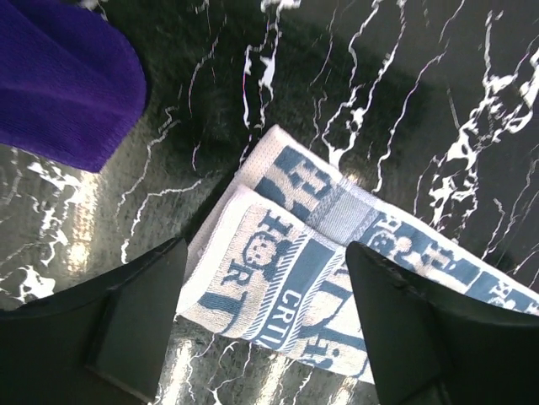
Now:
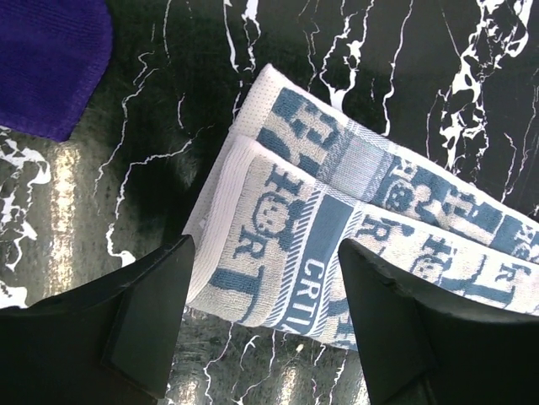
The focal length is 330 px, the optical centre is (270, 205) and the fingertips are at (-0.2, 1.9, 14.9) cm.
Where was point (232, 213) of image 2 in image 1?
[225, 249]
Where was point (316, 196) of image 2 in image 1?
[302, 238]
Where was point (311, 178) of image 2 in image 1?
[300, 223]
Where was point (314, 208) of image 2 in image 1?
[299, 249]
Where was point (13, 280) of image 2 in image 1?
[45, 273]
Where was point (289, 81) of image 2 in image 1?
[292, 140]
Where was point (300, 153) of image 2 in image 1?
[294, 201]
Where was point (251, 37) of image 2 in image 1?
[264, 100]
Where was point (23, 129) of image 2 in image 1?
[66, 162]
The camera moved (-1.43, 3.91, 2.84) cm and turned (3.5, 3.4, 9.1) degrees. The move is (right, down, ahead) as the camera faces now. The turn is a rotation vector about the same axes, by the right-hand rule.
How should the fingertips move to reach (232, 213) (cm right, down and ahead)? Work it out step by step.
Match in image 1: (225, 249)
Lens distortion: small
Without the rotation = (225, 249) rotated by (-3.5, -3.4, -9.1) degrees = (214, 278)
Shift in y = 278 - 213 = 65 px
Pixels from centre = 278 - 205 = 73 px
Depth = (focal length * move down - pixels from centre * move ahead) / shift = (330 * 3.91 - 73 * 2.84) / 65 = (1290.3 - 207.32) / 65 = 1082.98 / 65 = 16.7 cm
Right of the camera = (x - centre x) * depth / focal length = (232 - 270) * 16.7 / 330 = -1.9 cm
Down from the camera = (y - centre y) * depth / focal length = (213 - 205) * 16.7 / 330 = 0.4 cm
Offset = (right, down, depth) - fingertips = (-1.9, 0.4, 16.7) - (-0.2, 1.9, 14.9) = (-1.7, -1.5, 1.8) cm
Would the fingertips close on that exact spot? no
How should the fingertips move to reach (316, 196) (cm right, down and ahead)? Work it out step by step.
Match in image 1: (302, 238)
Lens distortion: small
Without the rotation = (302, 238) rotated by (-3.5, -3.4, -9.1) degrees = (289, 254)
Shift in y = 254 - 196 = 58 px
Pixels from centre = 254 - 205 = 49 px
Depth = (focal length * move down - pixels from centre * move ahead) / shift = (330 * 3.91 - 49 * 2.84) / 58 = (1290.3 - 139.16) / 58 = 1151.14 / 58 = 19.8 cm
Right of the camera = (x - centre x) * depth / focal length = (316 - 270) * 19.8 / 330 = 2.8 cm
Down from the camera = (y - centre y) * depth / focal length = (196 - 205) * 19.8 / 330 = -0.5 cm
Offset = (right, down, depth) - fingertips = (2.8, -0.5, 19.8) - (-0.2, 1.9, 14.9) = (3.0, -2.4, 4.9) cm
Would the fingertips close on that exact spot? no
